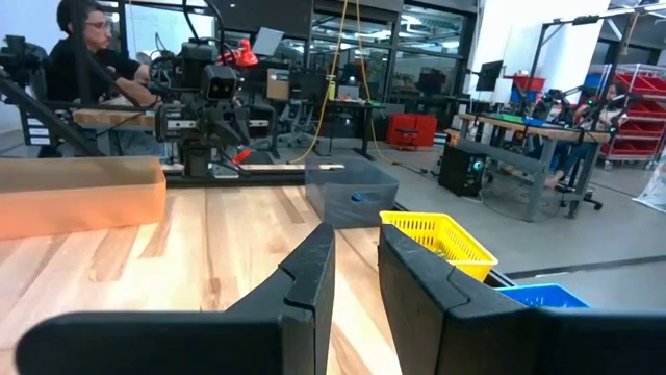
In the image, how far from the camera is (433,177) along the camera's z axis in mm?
4072

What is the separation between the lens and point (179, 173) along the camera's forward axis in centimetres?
65.9

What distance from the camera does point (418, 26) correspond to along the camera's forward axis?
179.95 inches

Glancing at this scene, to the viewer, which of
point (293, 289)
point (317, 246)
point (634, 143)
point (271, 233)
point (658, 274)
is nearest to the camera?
point (293, 289)

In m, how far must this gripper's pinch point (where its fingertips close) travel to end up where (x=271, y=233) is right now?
0.410

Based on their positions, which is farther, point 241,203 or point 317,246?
point 241,203

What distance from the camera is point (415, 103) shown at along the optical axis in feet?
16.004

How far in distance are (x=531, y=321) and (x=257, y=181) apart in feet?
2.304

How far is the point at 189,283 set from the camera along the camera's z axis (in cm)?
37.3

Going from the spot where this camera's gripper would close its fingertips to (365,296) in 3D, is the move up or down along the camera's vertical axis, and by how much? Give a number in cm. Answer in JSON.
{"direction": "down", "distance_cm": 10.9}

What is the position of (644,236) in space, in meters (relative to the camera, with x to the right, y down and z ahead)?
(2.761, 0.453, 2.950)

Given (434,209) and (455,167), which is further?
(455,167)

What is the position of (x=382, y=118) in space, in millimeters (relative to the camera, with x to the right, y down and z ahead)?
(743, -964, 4876)

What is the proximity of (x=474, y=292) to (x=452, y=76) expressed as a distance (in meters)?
5.403

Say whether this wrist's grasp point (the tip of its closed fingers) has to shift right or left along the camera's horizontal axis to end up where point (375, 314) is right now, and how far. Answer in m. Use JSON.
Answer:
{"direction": "right", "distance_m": 0.037}

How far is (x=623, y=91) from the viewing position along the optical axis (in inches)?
154.17

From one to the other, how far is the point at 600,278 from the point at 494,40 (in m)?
3.416

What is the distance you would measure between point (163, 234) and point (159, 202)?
95 millimetres

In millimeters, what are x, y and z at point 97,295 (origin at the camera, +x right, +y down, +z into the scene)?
(-236, 111, 339)

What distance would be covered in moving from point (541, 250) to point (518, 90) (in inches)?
78.08

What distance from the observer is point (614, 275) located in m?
2.253

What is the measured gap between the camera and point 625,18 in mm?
3803

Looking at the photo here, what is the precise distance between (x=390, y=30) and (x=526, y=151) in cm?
219.7

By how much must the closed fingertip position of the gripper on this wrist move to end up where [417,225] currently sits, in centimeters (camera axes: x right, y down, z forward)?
(12.5, 4.4, 42.0)

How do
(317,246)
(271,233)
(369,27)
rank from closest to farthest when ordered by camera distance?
(317,246), (271,233), (369,27)

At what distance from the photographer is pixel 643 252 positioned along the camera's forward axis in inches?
104.15

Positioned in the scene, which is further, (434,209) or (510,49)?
(510,49)
